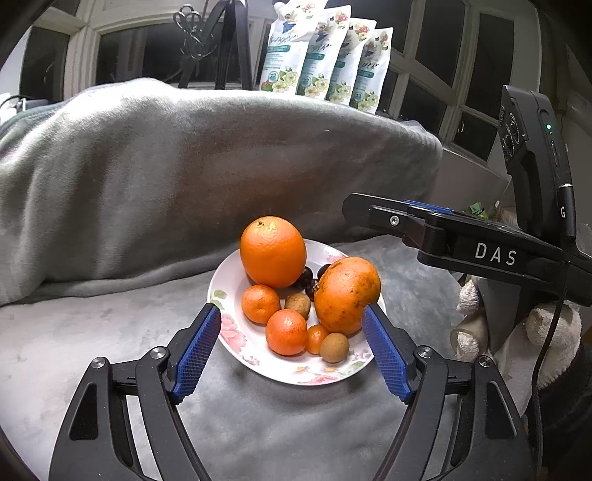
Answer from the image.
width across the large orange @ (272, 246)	2.4 inches.
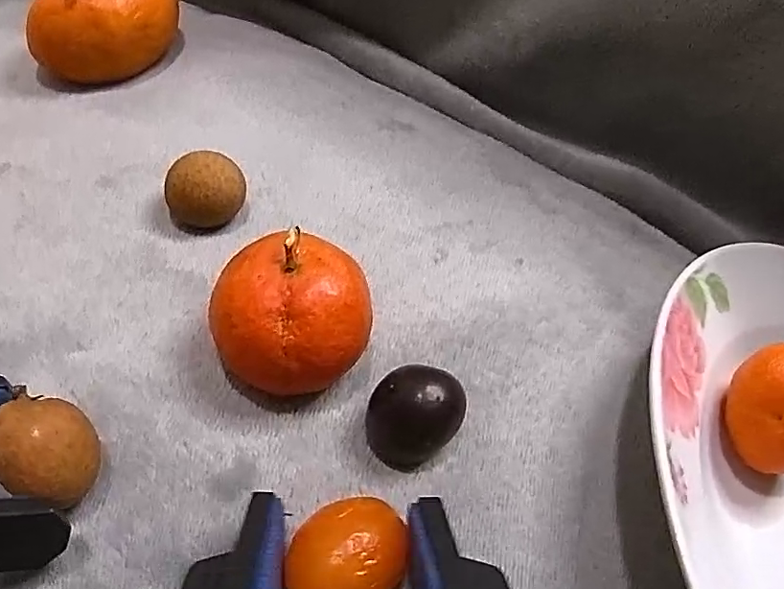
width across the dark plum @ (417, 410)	1.0 inches.
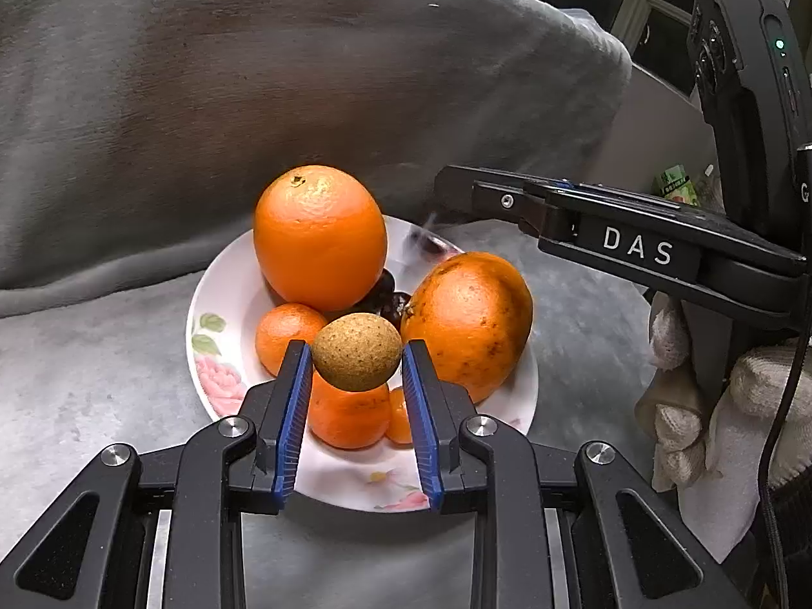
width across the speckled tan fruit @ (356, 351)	1.1 inches.
